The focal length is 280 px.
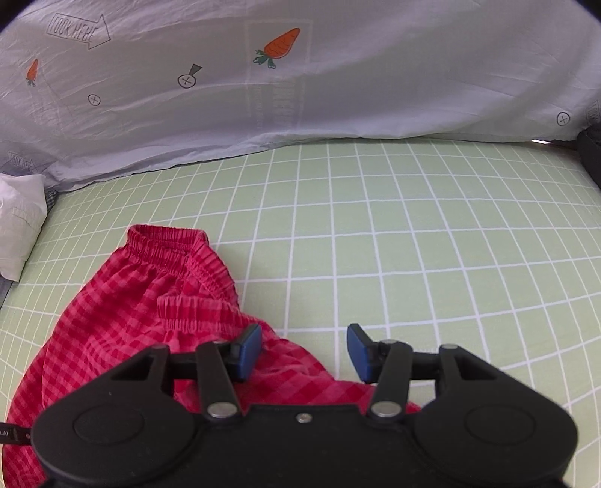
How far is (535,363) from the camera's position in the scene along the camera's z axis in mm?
151

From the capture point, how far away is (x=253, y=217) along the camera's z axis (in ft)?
0.94

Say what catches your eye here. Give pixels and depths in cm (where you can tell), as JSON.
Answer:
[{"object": "pale carrot-print bedding", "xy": [300, 94], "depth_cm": 32.0}, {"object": "elastic waistband", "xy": [165, 244]}]

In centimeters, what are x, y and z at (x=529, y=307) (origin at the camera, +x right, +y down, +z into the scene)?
(19.0, 4.1, 18.1)

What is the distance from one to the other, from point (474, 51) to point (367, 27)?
0.464ft

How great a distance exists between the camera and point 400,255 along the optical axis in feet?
0.76

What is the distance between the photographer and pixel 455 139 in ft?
1.13

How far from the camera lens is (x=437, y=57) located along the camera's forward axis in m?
0.25

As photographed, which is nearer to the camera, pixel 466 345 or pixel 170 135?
pixel 466 345

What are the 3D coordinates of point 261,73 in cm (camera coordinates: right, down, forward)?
(-5.8, -23.9, 29.6)

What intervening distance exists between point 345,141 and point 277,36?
0.569 feet

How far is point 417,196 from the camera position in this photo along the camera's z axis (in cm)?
27.8

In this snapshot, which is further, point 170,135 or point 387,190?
point 170,135

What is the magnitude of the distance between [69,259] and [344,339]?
15.17 inches

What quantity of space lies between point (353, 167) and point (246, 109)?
17.2cm

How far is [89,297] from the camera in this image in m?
0.18

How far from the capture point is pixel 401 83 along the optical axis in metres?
0.29

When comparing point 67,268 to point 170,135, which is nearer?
point 67,268
